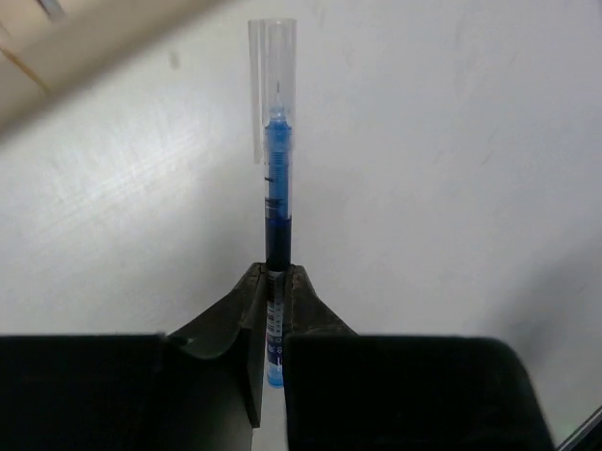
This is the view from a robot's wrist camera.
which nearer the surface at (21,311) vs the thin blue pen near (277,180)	the thin blue pen near (277,180)
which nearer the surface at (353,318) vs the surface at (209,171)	the surface at (209,171)
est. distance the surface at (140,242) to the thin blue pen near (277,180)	16.2 centimetres
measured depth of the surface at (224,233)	27.3 centimetres
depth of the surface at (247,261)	27.9 centimetres
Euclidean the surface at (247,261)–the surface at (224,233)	2.6 centimetres
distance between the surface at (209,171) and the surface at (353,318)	16.3 centimetres
